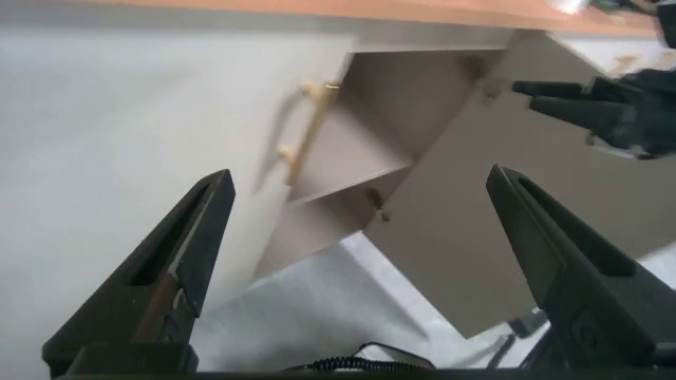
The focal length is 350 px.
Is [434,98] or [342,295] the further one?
[342,295]

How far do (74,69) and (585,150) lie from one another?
2.148ft

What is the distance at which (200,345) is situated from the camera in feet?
2.450

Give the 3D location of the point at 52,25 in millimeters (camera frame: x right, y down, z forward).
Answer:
(-124, -73, 149)

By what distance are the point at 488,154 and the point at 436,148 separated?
10.7 cm

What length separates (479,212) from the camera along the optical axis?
0.717 m

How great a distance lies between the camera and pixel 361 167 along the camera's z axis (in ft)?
2.330

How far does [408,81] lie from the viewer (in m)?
0.731

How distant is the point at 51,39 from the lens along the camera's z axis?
6.00 inches

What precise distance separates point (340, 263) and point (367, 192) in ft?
0.799

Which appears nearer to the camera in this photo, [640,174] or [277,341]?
[640,174]

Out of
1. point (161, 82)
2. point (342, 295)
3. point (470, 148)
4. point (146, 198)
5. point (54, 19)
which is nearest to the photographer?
point (54, 19)

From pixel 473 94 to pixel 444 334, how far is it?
2.320 feet

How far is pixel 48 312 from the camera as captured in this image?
0.330 m

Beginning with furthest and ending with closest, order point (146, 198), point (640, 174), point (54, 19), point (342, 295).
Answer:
1. point (342, 295)
2. point (640, 174)
3. point (146, 198)
4. point (54, 19)

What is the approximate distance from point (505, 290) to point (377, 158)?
1.324 ft

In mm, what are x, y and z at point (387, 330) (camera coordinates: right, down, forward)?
(142, 380, 943)

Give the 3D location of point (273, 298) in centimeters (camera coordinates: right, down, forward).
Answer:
(-16.0, 26.9, 87.8)

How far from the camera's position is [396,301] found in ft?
3.317

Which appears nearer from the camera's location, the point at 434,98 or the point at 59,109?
the point at 59,109

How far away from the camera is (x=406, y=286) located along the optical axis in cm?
105.4

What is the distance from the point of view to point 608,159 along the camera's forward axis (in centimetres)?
53.2

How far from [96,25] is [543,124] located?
2.045 ft
